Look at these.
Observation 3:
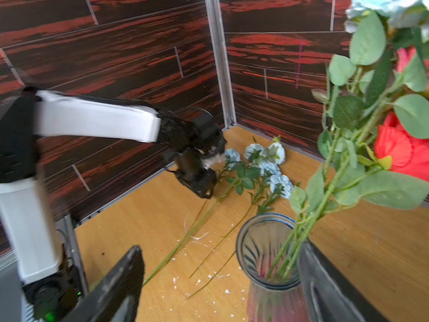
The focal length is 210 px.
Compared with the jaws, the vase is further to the right in the image.
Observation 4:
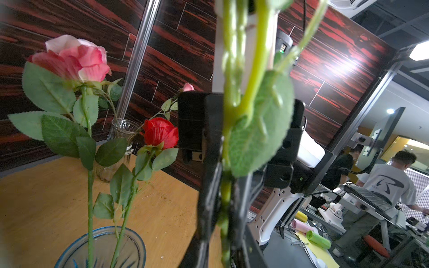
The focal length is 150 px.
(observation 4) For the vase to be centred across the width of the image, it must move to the right.
